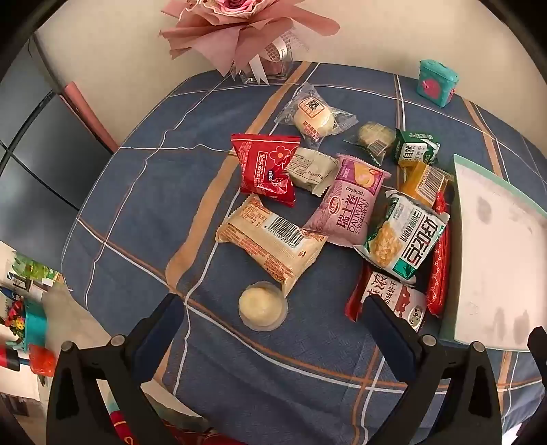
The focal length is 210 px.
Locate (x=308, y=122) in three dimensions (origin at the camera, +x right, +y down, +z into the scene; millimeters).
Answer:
(48, -149, 246)

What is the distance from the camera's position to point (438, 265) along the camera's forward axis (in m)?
0.137

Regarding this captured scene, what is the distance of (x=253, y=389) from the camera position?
0.161 metres

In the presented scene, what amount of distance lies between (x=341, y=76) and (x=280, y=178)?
35.3 centimetres

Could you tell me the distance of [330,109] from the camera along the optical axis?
235mm

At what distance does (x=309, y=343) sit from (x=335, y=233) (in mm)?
105

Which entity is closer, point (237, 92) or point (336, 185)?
point (336, 185)

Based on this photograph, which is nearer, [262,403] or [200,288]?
[262,403]

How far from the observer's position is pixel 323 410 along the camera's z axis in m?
0.139

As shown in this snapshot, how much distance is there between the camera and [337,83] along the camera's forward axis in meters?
0.332

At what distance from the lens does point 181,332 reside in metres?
0.198

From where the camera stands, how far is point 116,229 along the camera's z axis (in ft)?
0.947

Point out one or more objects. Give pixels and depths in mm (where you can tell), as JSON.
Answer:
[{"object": "blue plaid tablecloth", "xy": [136, 191], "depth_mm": 312}, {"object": "teal toy box", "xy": [437, 81]}, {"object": "green-white corn pack", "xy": [403, 236], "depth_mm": 149}, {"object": "red pack", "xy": [265, 169], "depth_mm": 199}, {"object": "pink Swiss roll pack", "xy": [350, 202], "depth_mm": 190}, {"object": "round jelly cup", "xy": [262, 305], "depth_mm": 169}]

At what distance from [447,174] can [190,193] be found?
335 mm

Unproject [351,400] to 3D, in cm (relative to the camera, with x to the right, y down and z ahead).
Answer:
(7.3, 15.1, 13.8)

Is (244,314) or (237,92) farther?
(237,92)

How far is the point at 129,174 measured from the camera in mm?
346

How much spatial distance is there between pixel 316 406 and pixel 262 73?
0.498m
